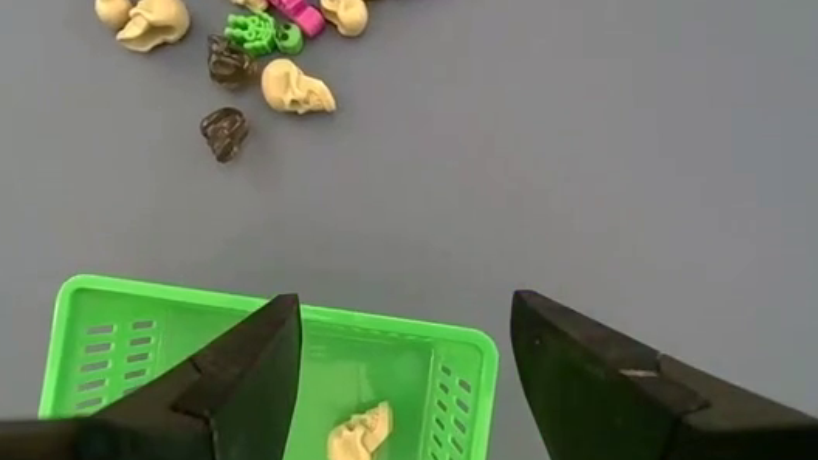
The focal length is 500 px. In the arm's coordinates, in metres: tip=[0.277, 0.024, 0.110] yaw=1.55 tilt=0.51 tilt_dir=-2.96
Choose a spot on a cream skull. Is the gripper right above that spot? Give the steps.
Cream skull: at (355, 434)
Going straight down, the gripper lands at: (407, 316)
Error right in the image ≈ -0.021 m
Error up in the image ≈ -0.047 m
Image right, in the arm's axes = (cos(yaw), sin(yaw)) = (cos(1.55), sin(1.55)) = (0.021, 1.000)
Image up, in the arm's axes = (-sin(yaw), cos(yaw)) = (-1.000, 0.021)
Move = error right * image right + error up * image up = -0.021 * (0.021, 1.000) + (-0.047) * (-1.000, 0.021) = (0.047, -0.022) m
Goal = tip + move = (0.277, 0.024) + (0.047, -0.022) = (0.324, 0.002) m
Length of the move = sqrt(0.047^2 + (-0.022)^2) = 0.052 m
Lined up (within 0.02 m)? 0.052 >= 0.02, so no
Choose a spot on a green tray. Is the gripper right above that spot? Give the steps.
Green tray: at (110, 332)
Going straight down, the gripper lands at: (407, 316)
Error right in the image ≈ -0.116 m
Error up in the image ≈ -0.008 m
Image right, in the arm's axes = (cos(yaw), sin(yaw)) = (cos(1.55), sin(1.55)) = (0.021, 1.000)
Image up, in the arm's axes = (-sin(yaw), cos(yaw)) = (-1.000, 0.021)
Move = error right * image right + error up * image up = -0.116 * (0.021, 1.000) + (-0.008) * (-1.000, 0.021) = (0.006, -0.116) m
Goal = tip + move = (0.277, 0.024) + (0.006, -0.116) = (0.283, -0.092) m
Length of the move = sqrt(0.006^2 + (-0.116)^2) = 0.116 m
Lined up (within 0.02 m)? 0.116 >= 0.02, so no
